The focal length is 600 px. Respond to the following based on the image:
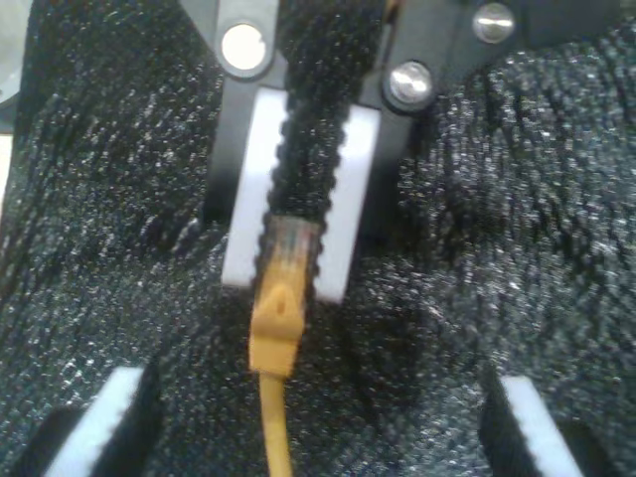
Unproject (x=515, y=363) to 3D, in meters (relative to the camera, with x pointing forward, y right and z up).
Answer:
(0.351, 0.109, -0.073)

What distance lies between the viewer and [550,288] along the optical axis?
0.355m

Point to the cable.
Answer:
[273, 418]

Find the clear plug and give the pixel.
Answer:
(290,242)

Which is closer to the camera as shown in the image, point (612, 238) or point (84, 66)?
point (612, 238)

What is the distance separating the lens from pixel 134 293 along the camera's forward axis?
371 millimetres

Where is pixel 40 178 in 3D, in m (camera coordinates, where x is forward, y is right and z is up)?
(0.387, -0.181, 0.037)

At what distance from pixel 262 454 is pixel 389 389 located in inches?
3.21

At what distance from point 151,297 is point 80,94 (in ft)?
0.455

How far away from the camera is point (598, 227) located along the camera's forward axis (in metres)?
0.356

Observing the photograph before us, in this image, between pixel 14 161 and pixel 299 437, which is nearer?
pixel 299 437

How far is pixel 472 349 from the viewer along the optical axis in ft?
1.160

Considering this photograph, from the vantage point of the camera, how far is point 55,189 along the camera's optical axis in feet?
1.263

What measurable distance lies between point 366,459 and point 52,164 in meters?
0.265

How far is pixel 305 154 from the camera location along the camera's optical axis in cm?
37.3

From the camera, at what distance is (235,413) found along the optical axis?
13.95 inches

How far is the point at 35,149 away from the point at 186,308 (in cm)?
14.4

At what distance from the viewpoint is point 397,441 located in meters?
0.349
